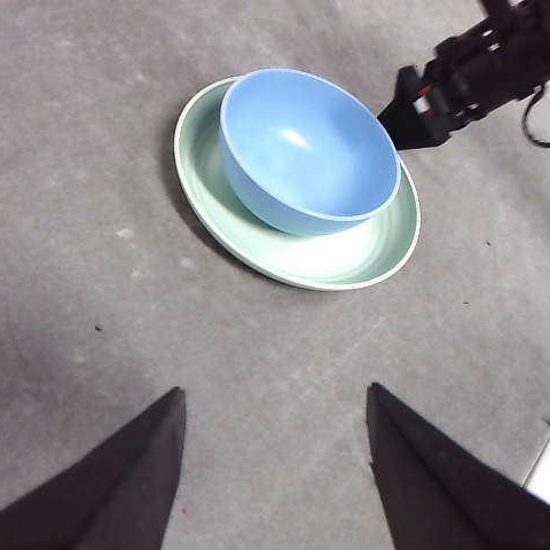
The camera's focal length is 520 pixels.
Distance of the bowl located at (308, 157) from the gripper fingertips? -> 12.8 in
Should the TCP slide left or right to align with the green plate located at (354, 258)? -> Right
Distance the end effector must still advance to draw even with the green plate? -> 10.7 in
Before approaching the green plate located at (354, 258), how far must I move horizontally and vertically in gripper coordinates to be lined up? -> 2.3 in right / 2.2 in down
